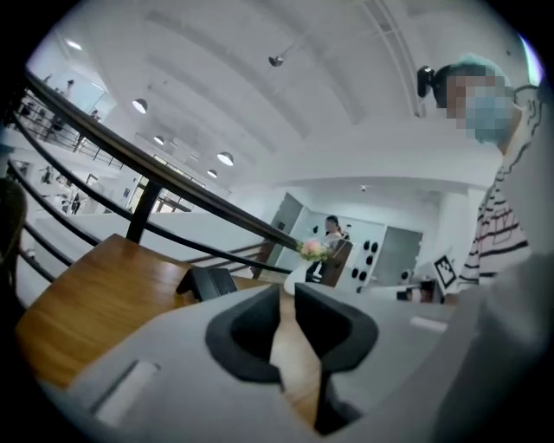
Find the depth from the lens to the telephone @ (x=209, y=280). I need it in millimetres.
309 mm
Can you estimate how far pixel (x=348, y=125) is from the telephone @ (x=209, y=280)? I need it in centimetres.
370.6 cm
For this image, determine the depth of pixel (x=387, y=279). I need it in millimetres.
2473 mm
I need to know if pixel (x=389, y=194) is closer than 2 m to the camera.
No
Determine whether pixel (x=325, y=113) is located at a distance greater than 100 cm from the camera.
Yes
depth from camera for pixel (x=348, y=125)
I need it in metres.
2.485 m
